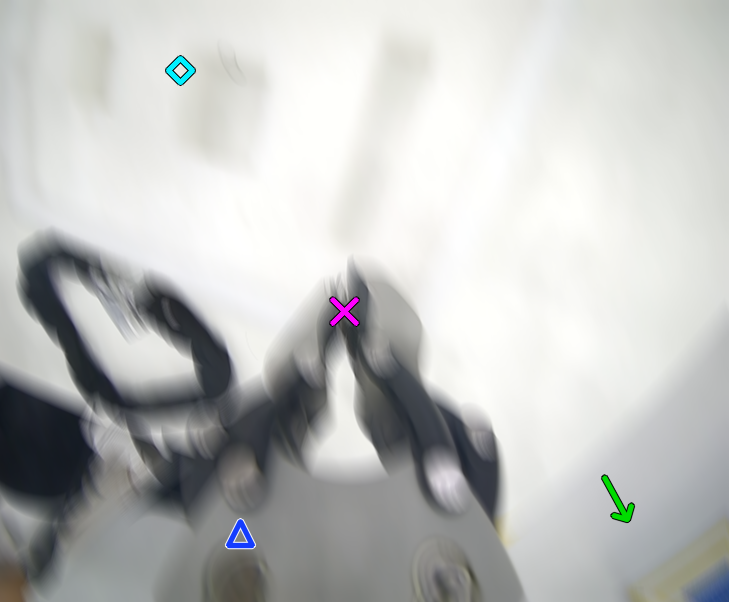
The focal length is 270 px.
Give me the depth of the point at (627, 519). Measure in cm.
124.9 centimeters
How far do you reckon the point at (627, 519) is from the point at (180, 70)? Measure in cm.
235.0 centimeters
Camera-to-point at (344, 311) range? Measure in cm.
11.7 centimeters
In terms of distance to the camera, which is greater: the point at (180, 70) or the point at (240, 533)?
the point at (180, 70)
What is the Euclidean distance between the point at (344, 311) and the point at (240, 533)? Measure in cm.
7.9 centimeters
